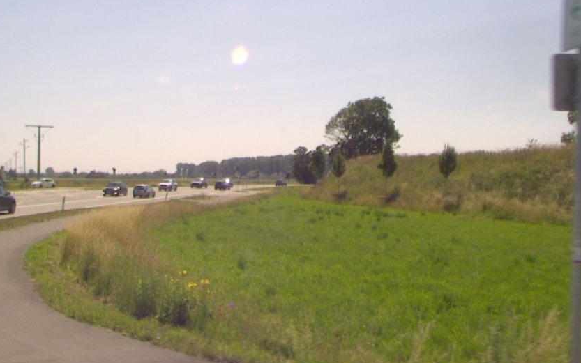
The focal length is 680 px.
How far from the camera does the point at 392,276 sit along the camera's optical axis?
2121 cm

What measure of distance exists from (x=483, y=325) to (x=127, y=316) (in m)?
8.33

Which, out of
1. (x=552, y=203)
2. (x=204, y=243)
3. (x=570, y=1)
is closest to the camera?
(x=570, y=1)

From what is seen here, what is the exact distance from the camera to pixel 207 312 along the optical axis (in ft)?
31.3

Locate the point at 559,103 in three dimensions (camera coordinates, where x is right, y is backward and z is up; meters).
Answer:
(1.41, -3.77, 0.39)

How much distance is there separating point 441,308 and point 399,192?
185 ft

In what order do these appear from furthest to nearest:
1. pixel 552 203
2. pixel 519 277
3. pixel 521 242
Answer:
pixel 552 203 → pixel 521 242 → pixel 519 277

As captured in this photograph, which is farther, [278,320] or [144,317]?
[278,320]

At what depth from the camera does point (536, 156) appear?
2447 inches

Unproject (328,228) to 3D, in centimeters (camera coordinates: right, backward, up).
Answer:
(222, -4215, -274)

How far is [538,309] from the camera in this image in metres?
16.2

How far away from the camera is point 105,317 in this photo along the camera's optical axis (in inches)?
389

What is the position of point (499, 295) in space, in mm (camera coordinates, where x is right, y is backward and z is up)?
(5426, -18521, -2900)

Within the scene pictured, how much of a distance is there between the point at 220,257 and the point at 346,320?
10.9 meters

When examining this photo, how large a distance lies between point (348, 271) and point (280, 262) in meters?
3.23

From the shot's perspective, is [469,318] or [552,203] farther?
[552,203]

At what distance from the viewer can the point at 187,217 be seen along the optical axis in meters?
48.4

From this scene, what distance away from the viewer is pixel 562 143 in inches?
2410

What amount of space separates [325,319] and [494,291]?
261 inches

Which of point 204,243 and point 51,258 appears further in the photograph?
point 204,243

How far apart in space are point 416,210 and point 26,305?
55.8 metres

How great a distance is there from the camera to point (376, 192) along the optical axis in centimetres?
7575

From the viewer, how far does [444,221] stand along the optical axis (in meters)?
51.9
